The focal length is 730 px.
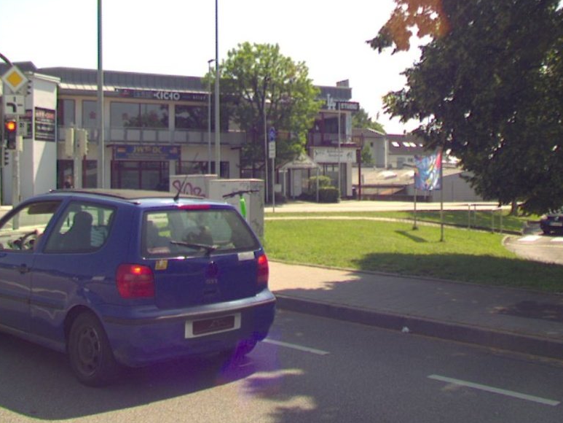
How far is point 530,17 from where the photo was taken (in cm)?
986

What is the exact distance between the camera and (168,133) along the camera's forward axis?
169 ft

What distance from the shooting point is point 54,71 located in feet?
155

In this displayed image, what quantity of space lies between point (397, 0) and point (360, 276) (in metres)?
3.89

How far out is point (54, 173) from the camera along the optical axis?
45425mm

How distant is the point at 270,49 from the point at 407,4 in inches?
1636

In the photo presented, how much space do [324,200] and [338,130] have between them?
16.7 ft

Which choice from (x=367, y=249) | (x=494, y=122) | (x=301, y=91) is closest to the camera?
(x=494, y=122)

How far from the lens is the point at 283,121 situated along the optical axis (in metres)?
50.6

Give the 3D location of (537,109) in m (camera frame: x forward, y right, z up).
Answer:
(10.49, 3.65, 1.43)

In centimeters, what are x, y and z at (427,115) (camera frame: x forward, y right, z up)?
(1124, 225, 145)

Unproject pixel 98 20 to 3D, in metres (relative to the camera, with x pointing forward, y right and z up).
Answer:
(17.82, -4.61, 4.68)

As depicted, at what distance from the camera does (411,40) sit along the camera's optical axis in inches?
431

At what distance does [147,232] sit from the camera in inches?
207

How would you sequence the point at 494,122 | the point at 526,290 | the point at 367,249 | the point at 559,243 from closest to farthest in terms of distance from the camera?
the point at 526,290 → the point at 494,122 → the point at 367,249 → the point at 559,243

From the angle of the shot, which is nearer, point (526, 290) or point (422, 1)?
point (526, 290)

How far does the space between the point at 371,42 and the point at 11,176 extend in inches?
1451

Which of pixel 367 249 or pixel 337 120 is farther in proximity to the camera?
pixel 337 120

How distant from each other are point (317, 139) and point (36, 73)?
69.5 ft

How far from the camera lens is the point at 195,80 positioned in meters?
52.4

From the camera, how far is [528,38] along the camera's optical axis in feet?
35.2

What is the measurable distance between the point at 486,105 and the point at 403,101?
1.44 m
